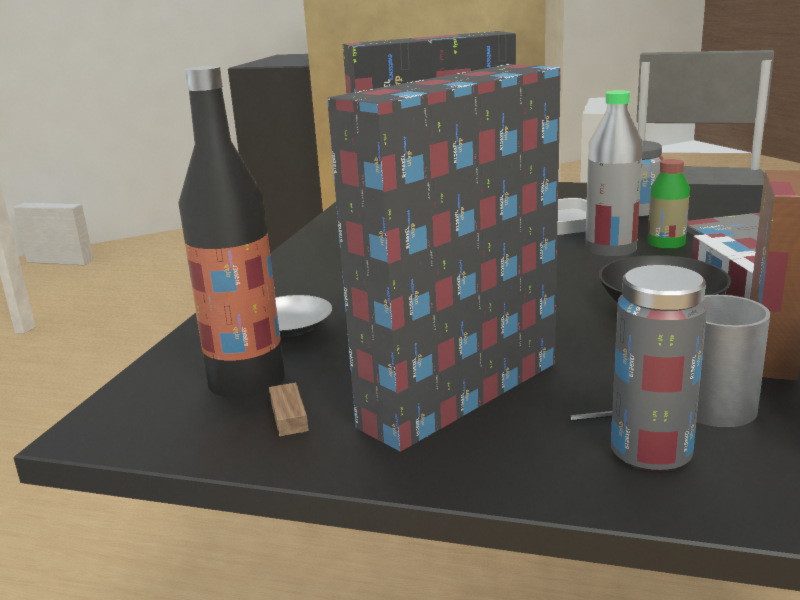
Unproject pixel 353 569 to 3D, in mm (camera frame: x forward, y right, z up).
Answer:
(1715, -98, -567)

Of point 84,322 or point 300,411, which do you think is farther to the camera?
point 84,322

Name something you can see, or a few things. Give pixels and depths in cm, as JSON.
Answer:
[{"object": "bottle", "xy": [228, 252], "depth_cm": 72.3}, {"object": "block", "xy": [288, 409], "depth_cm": 71.8}]

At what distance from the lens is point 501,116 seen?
26.00 inches

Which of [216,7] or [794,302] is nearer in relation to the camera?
[794,302]

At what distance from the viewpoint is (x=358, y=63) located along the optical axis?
0.922m

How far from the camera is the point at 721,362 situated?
2.174 feet

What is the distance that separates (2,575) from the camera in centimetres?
175.9

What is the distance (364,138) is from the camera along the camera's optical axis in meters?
0.589

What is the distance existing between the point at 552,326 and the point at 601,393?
81mm

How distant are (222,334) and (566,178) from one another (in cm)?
411.1

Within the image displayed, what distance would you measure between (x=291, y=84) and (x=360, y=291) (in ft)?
6.519

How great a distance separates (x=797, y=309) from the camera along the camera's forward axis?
0.724 m

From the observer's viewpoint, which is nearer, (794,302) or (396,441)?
(396,441)

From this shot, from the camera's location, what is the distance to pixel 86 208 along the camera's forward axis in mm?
3913

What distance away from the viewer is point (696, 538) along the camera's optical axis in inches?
21.91

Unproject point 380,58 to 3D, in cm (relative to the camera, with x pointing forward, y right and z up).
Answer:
(92.7, -2.2, 27.5)

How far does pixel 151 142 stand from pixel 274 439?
11.574ft
